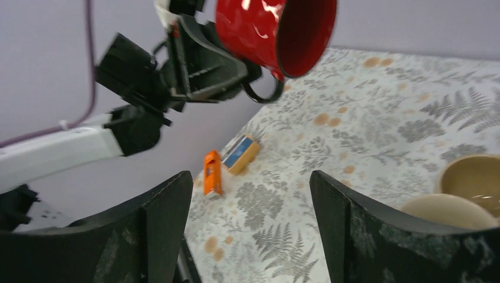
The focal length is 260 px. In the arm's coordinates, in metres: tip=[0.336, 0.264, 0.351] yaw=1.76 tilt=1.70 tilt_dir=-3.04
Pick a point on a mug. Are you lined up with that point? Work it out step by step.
Mug: at (274, 32)
Going straight down, the gripper lands: below the picture
Error right in the picture ≈ 0.041 m
Error up in the picture ≈ 0.101 m
Picture right, in the arm's axes = (cos(yaw), sin(yaw)) = (cos(1.76), sin(1.76)) = (-0.188, 0.982)
Picture up, in the arm's axes = (-sin(yaw), cos(yaw)) = (-0.982, -0.188)
Move = error right × picture right + error up × picture up = 0.041 × (-0.188, 0.982) + 0.101 × (-0.982, -0.188) = (-0.107, 0.021) m
Goal = tip + move = (0.336, 0.264) + (-0.107, 0.021) = (0.229, 0.285) m
Distance to move = √((-0.107)² + 0.021²) = 0.109 m
Lined up (within 0.02 m)? 0.109 ≥ 0.02, so no
